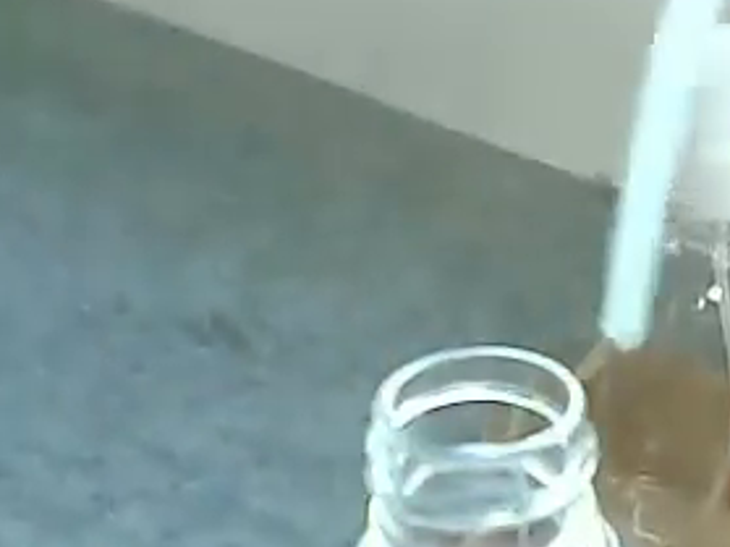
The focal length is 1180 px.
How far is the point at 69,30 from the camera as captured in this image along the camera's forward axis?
2.141ft

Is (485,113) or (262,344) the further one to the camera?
(485,113)

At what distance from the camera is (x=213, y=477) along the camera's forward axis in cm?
35.3

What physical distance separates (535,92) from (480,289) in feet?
0.43

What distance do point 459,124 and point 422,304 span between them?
0.16m

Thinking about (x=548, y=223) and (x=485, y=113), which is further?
(x=485, y=113)

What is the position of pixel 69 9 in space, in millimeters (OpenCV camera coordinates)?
(-157, -141, 679)

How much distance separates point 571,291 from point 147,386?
0.17 metres

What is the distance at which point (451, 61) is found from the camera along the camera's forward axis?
1.863ft

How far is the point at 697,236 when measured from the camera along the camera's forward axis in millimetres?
284

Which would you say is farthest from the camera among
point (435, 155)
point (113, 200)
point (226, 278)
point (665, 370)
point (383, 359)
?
point (435, 155)

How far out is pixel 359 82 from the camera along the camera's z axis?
0.61m

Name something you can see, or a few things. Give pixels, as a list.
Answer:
- clear plastic bottle (480,535)

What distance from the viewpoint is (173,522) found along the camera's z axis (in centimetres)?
33.7

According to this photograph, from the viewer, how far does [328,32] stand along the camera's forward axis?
609 millimetres

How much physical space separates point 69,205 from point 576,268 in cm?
20.3

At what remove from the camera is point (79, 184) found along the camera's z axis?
50.8cm

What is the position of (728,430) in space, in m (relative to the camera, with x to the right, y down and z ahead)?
(0.102, 0.044, 0.322)
